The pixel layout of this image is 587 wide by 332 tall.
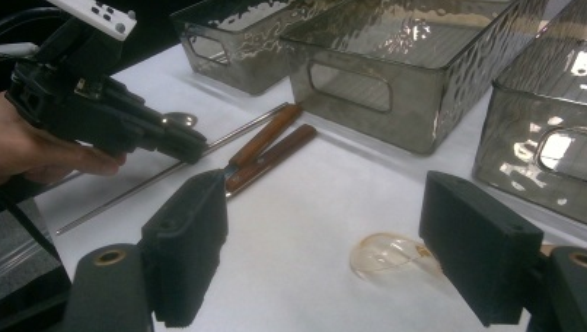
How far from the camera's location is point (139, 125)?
0.812ft

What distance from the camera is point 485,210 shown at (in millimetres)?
75

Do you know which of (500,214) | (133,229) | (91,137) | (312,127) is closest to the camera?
(500,214)

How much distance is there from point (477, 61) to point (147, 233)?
0.264 meters

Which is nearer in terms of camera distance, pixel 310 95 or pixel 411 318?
pixel 411 318

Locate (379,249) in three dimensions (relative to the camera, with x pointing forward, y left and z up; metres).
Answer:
(0.200, -0.055, -0.053)

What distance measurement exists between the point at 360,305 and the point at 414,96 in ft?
0.470

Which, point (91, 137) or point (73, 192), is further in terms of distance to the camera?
point (73, 192)

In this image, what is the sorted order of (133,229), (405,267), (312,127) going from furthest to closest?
(312,127)
(133,229)
(405,267)

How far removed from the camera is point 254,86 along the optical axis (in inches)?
14.28

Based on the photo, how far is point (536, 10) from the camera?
316 millimetres

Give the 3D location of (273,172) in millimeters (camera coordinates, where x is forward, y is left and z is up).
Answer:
(269, 17, -6)

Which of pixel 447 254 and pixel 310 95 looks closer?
pixel 447 254

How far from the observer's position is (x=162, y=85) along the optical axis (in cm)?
43.5

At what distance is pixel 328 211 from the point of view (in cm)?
23.0

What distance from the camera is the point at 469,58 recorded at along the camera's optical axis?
0.743 feet

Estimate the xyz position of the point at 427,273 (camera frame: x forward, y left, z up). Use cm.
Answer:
(18.4, -7.9, -6.3)

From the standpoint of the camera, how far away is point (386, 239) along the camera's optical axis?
0.670 ft

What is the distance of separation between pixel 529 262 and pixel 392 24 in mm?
410

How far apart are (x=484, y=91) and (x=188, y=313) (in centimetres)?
31.3

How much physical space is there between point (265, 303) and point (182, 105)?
27.8 centimetres

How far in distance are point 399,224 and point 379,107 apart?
0.321ft

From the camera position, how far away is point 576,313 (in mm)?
52
